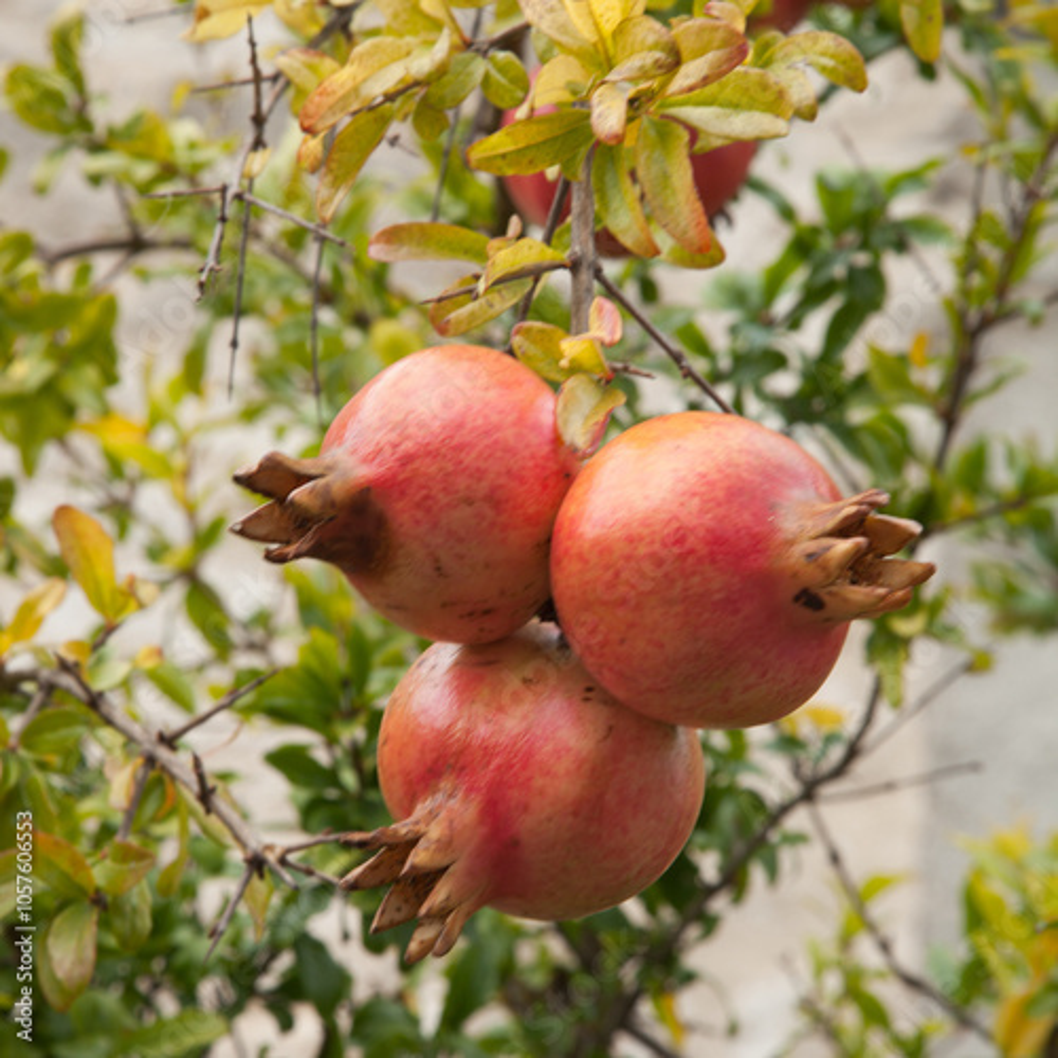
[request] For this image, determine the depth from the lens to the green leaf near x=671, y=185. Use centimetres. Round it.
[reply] approximately 53 cm
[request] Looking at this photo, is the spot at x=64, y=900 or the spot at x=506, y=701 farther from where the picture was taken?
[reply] the spot at x=64, y=900
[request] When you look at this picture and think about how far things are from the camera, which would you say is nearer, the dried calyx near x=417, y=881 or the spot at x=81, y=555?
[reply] the dried calyx near x=417, y=881
